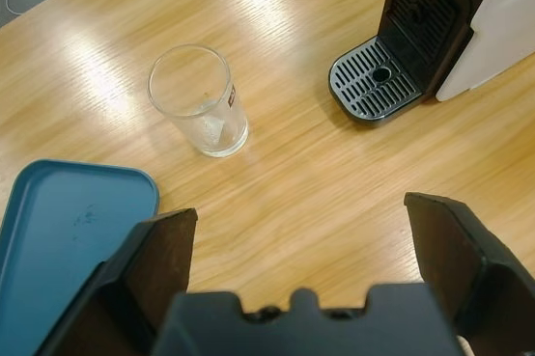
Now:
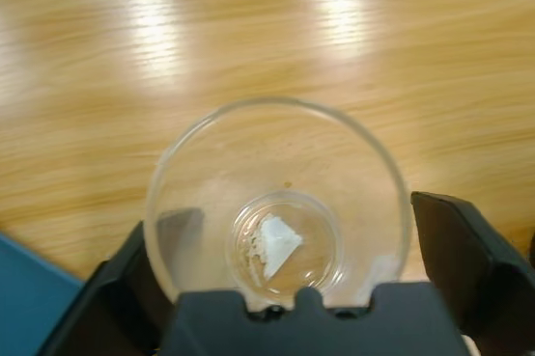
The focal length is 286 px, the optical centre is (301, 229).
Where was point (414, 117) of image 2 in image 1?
[263, 46]
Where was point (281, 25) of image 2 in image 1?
[183, 28]
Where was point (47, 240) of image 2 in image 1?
[113, 164]
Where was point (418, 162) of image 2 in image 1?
[271, 67]
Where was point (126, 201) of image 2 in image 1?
[141, 135]
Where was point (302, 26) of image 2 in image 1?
[194, 24]
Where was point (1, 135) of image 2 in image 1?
[72, 129]
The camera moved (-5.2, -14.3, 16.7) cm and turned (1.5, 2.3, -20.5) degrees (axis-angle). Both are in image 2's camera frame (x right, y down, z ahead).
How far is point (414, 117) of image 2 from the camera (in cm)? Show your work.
Same point in image 1: (263, 46)
Lens distortion: small
Corrected for the turn = (263, 46) rotated by (-1.5, -2.3, 20.5) degrees = (317, 52)
Parallax in x = 317 - 414 = -97 px
Pixels from centre = 317 - 301 = 16 px
Depth = (focal length * move right - pixels from centre * move ahead) / parallax = (286 * (-5.2) - 16 * 16.7) / (-97) = (-1487.2 - 267.2) / (-97) = -1754.4 / (-97) = 18.1 cm
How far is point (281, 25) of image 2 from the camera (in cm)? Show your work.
Same point in image 1: (183, 28)
Lens distortion: small
Corrected for the turn = (183, 28) rotated by (-1.5, -2.3, 20.5) degrees = (249, 6)
Parallax in x = 249 - 281 = -32 px
Pixels from centre = 249 - 301 = -52 px
Depth = (focal length * move right - pixels from centre * move ahead) / parallax = (286 * (-5.2) - (-52) * 16.7) / (-32) = (-1487.2 - (-868.4)) / (-32) = -618.8 / (-32) = 19.3 cm
